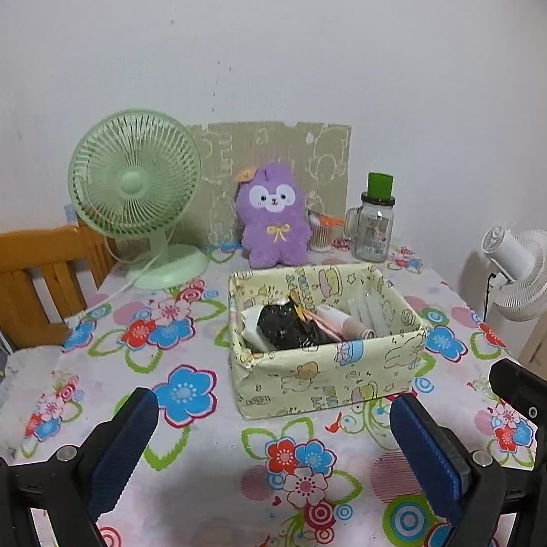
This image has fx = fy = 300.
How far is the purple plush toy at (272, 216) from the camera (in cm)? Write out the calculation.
Actual size ~ 12.7 cm
Edges: (242, 222), (304, 210)
Size in the image = sqrt((304 - 242)**2 + (222 - 210)**2) = 63 px
Distance = focal length * actual size / size in the image = 300 * 12.7 / 63 = 60.5 cm
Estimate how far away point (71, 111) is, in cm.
45.2
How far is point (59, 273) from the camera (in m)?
0.63
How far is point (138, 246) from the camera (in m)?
0.66
